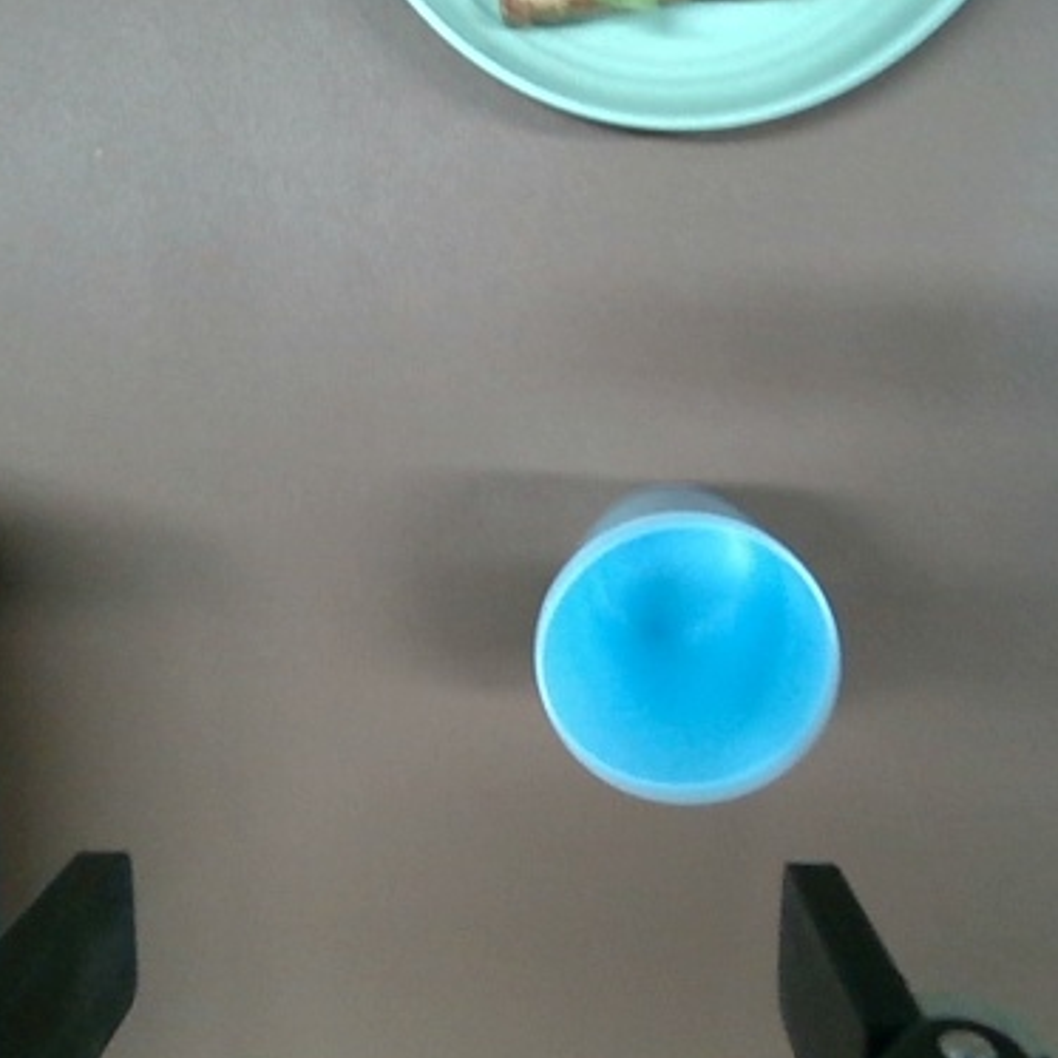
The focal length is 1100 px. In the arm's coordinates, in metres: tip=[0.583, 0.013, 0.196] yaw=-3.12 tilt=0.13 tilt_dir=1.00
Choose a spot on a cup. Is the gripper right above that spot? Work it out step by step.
Cup: pixel (685, 650)
Spot straight below the gripper: (542, 571)
Error right in the picture ≈ 0.046 m
Error up in the picture ≈ -0.025 m
Picture right, in the arm's axes = (cos(yaw), sin(yaw)) = (cos(-3.12), sin(-3.12)) = (-1.000, -0.022)
Picture up, in the arm's axes = (-sin(yaw), cos(yaw)) = (0.022, -1.000)
Move = error right × picture right + error up × picture up = 0.046 × (-1.000, -0.022) + (-0.025) × (0.022, -1.000) = (-0.047, 0.024) m
Goal = tip + move = (0.583, 0.013) + (-0.047, 0.024) = (0.536, 0.037) m
Length of the move = √((-0.047)² + 0.024²) = 0.053 m
Lined up (within 0.02 m)? 0.053 ≥ 0.02, so no
